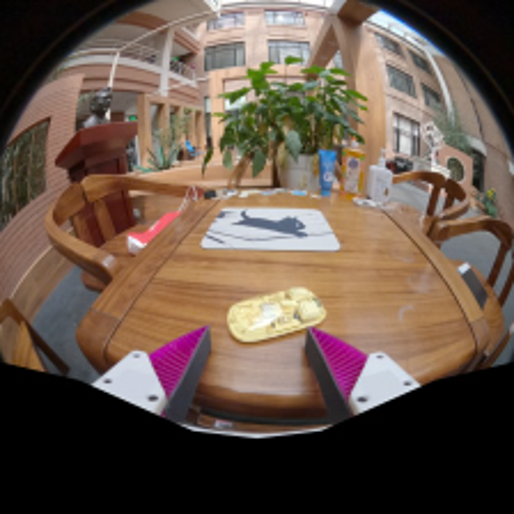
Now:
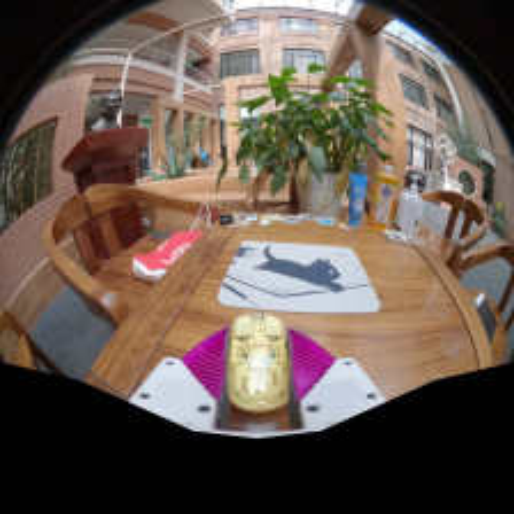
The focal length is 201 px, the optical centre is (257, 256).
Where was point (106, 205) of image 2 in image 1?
[101, 193]
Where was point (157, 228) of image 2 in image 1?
[146, 217]
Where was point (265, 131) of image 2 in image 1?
[246, 120]
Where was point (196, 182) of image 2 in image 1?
[182, 172]
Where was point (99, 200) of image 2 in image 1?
[95, 189]
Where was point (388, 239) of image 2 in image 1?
[357, 205]
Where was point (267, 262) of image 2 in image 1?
[243, 220]
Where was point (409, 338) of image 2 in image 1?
[369, 271]
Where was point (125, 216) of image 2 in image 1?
[117, 207]
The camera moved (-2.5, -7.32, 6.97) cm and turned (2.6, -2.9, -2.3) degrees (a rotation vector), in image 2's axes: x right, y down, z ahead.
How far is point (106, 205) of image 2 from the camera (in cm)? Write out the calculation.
Same point in image 1: (101, 193)
Lens distortion: too large to triangulate
Depth by eye ≈ 72.2 cm
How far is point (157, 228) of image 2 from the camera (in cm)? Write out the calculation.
Same point in image 1: (146, 217)
Lens distortion: too large to triangulate
Depth by eye ≈ 195.7 cm
